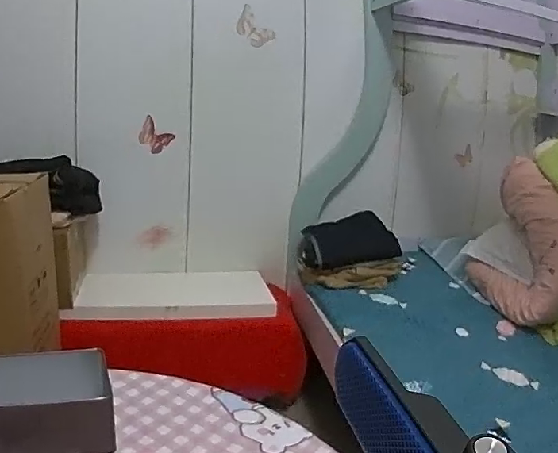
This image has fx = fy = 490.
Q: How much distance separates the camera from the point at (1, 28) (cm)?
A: Roughly 141.1 centimetres from the viewpoint.
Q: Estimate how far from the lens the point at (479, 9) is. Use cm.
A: 175.8 centimetres or so.
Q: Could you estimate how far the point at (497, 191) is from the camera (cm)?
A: About 201.0 centimetres.
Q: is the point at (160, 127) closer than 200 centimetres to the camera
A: Yes
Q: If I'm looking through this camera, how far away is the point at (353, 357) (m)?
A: Somewhere near 0.113 metres.
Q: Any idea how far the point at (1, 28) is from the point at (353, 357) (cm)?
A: Close to 176.9 centimetres.
